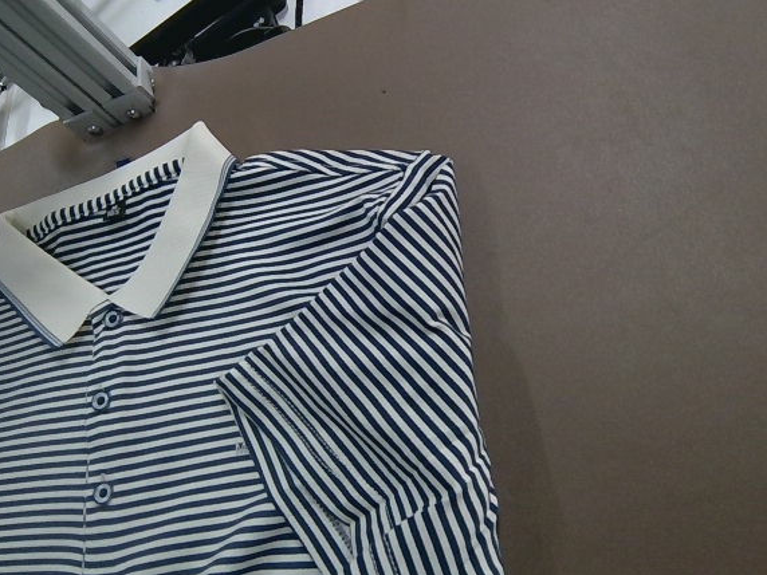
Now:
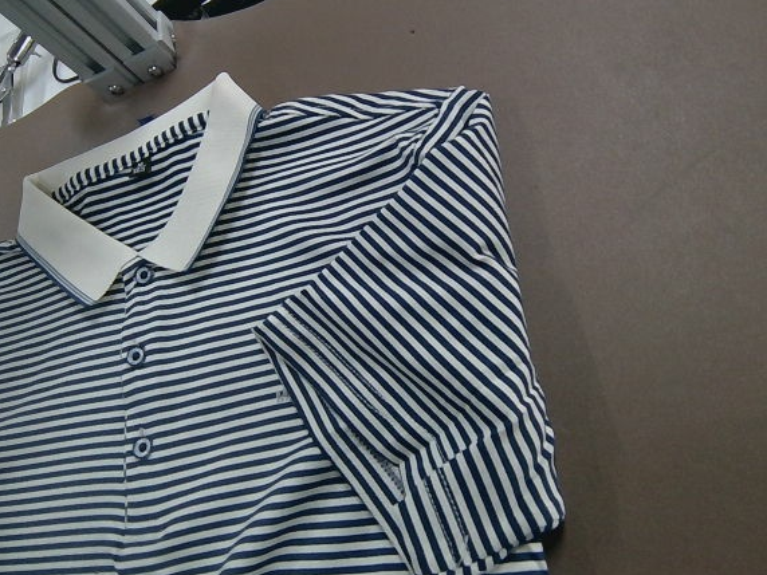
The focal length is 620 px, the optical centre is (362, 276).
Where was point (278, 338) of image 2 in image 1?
[239, 391]
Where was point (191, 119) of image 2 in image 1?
[165, 166]
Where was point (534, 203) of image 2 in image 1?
[490, 269]
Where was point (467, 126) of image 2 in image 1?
[429, 192]
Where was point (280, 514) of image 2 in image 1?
[233, 568]
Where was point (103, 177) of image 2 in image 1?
[78, 218]
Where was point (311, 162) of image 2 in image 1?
[281, 215]
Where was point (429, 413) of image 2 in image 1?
[381, 475]
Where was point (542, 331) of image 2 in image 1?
[493, 398]
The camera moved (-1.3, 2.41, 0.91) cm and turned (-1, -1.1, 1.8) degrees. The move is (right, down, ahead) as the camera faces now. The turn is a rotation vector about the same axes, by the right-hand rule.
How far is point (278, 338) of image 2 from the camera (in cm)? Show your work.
Match in image 1: (239, 391)
Lens distortion: small
Corrected for the turn = (239, 391) rotated by (1, 1.1, -1.8) degrees = (255, 383)
Shift in y = 383 - 338 = 45 px
Pixels from centre = 383 - 276 = 107 px
Depth = (focal length * move down - pixels from centre * move ahead) / shift = (620 * 2.41 - 107 * 0.91) / 45 = (1494.2 - 97.37) / 45 = 1396.83 / 45 = 31.0 cm
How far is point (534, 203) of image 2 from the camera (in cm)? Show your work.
Match in image 1: (490, 269)
Lens distortion: small
Corrected for the turn = (490, 269) rotated by (1, 1.1, -1.8) degrees = (502, 254)
Shift in y = 254 - 203 = 51 px
Pixels from centre = 254 - 276 = -22 px
Depth = (focal length * move down - pixels from centre * move ahead) / shift = (620 * 2.41 - (-22) * 0.91) / 51 = (1494.2 - (-20.02)) / 51 = 1514.22 / 51 = 29.7 cm
